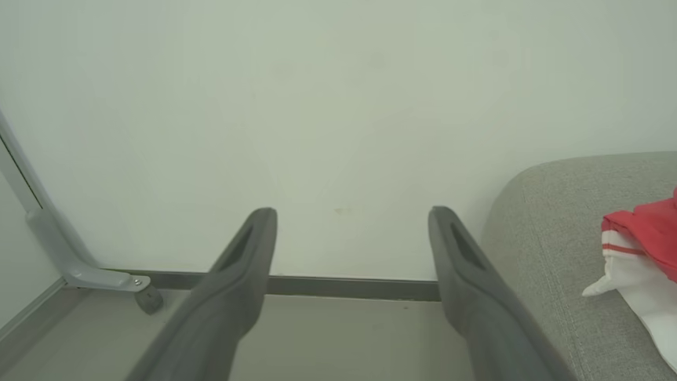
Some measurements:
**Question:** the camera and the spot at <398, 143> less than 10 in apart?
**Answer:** no

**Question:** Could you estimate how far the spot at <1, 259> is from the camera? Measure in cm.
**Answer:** 74.5 cm

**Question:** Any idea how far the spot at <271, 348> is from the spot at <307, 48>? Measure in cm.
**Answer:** 51.1 cm

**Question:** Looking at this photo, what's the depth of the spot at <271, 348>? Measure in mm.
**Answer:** 693 mm

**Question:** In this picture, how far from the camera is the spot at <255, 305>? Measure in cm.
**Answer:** 9.0 cm

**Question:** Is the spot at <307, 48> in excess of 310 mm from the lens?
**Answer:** yes

